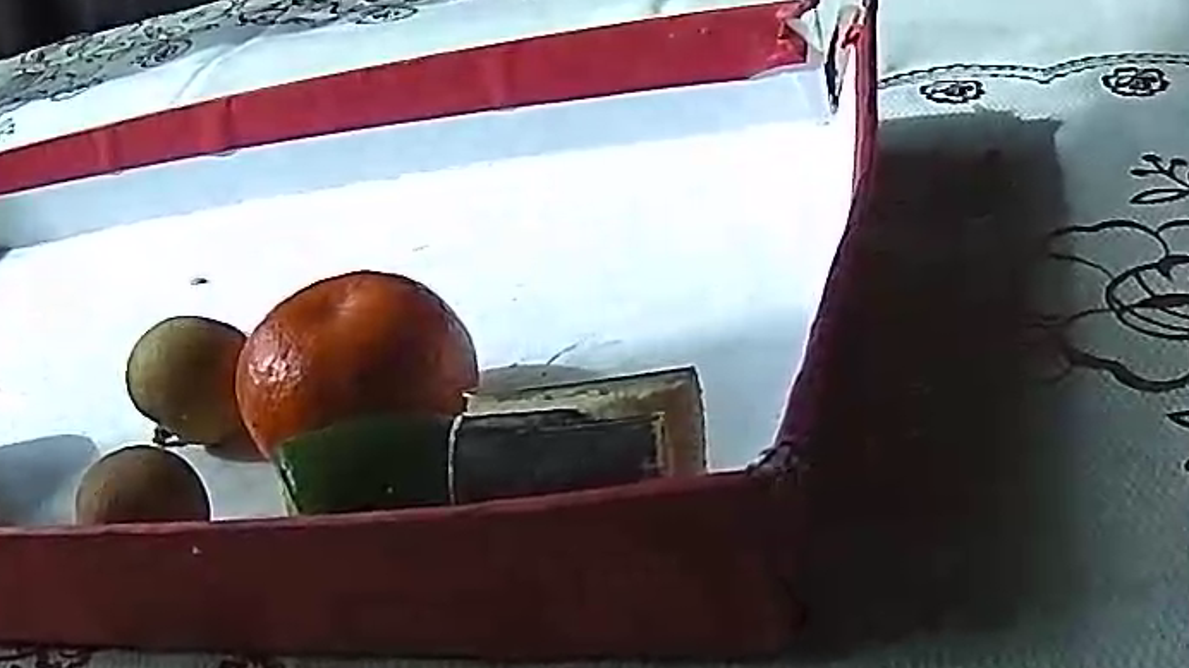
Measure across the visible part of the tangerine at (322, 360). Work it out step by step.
True size ≈ 4.4 cm
Opposite edges: (235, 380), (464, 329)
Apparent size = sqrt((464 - 235)^2 + (380 - 329)^2) = 235 px
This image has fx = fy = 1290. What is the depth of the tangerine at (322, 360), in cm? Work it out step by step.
Distance = focal length * true size / apparent size = 1290 * 4.4 / 235 = 24.2 cm
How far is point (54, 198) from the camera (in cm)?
39.4
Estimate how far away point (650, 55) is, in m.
0.328
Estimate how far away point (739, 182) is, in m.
0.308
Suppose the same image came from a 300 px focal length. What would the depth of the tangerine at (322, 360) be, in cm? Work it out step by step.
Distance = focal length * true size / apparent size = 300 * 4.4 / 235 = 5.6 cm
